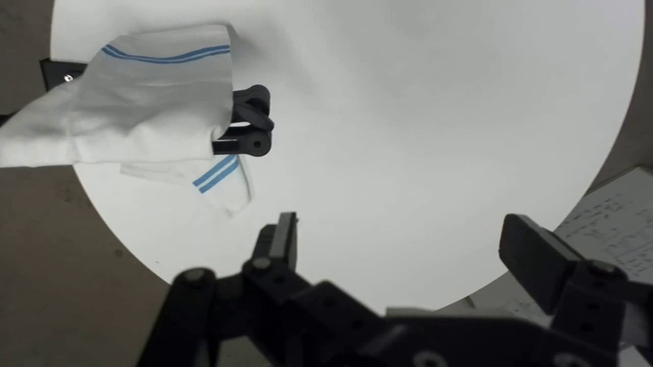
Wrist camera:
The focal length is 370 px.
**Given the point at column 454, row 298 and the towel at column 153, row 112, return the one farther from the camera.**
The point at column 454, row 298

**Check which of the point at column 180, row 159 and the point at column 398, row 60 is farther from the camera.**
The point at column 398, row 60

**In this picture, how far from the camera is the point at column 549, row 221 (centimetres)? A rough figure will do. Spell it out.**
Seventy-four centimetres

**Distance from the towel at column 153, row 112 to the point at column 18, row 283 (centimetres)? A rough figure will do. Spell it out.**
One hundred seventy-five centimetres

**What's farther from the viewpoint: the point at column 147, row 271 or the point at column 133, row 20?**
The point at column 147, row 271

